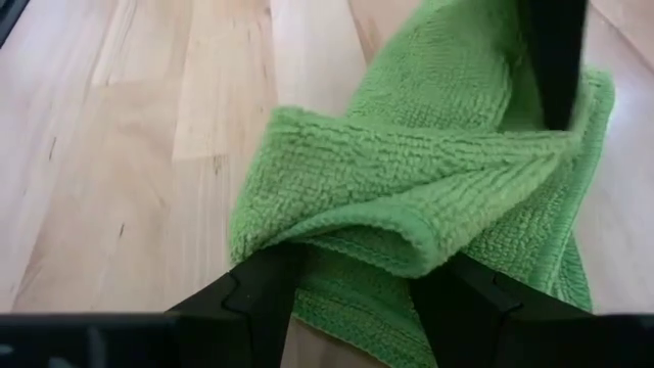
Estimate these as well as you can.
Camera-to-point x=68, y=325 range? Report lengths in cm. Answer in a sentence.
The depth is 3.4 cm.
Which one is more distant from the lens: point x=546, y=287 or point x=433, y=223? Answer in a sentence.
I think point x=546, y=287.
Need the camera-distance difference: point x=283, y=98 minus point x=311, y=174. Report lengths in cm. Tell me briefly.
Around 5.9 cm deeper.
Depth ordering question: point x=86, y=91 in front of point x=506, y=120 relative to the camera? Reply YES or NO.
NO
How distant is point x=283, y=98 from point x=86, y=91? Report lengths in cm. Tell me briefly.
About 9.4 cm.
